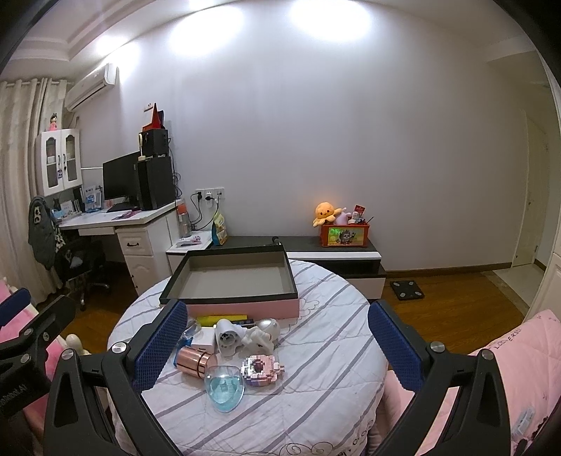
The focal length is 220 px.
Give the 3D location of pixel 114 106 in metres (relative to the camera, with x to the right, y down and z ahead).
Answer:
(-1.584, -1.312, 1.356)

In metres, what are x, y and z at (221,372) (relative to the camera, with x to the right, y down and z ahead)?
(-0.085, 0.202, 0.280)

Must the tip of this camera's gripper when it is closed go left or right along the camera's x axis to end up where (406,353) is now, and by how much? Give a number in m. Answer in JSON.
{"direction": "right", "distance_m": 0.052}

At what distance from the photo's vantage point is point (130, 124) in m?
1.42

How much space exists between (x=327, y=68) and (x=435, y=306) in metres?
1.96

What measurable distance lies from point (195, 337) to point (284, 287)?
24.1 centimetres

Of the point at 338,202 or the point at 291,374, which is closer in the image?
the point at 291,374

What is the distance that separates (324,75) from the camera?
47.56 inches

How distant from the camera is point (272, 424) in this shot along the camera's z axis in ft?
0.67

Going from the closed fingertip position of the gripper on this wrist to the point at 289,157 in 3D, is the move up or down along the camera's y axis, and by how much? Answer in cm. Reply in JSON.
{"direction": "up", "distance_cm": 63.1}

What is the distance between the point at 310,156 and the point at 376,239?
83.8cm

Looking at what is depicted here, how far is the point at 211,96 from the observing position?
132.3 cm

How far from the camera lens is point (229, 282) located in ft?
1.74

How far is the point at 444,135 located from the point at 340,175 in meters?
1.06

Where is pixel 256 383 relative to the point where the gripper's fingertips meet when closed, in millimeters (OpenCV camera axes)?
(-30, 168, 132)

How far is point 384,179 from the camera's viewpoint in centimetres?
144.8

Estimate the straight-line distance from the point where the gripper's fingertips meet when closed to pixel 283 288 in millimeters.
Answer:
379

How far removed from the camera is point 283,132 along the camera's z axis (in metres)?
1.40

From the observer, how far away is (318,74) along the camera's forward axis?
47.49 inches

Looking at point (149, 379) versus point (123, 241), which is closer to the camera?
point (149, 379)

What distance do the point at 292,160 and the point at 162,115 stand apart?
106.7 cm

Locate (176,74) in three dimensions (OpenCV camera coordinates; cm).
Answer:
(-82.3, -137.0, 125.1)

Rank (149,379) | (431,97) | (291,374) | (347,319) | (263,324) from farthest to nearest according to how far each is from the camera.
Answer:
(431,97) → (347,319) → (263,324) → (291,374) → (149,379)

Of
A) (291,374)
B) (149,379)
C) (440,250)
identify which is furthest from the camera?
(440,250)

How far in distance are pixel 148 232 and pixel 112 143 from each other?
122.1cm

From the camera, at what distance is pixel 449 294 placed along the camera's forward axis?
1378 millimetres

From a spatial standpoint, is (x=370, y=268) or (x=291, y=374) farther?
(x=370, y=268)
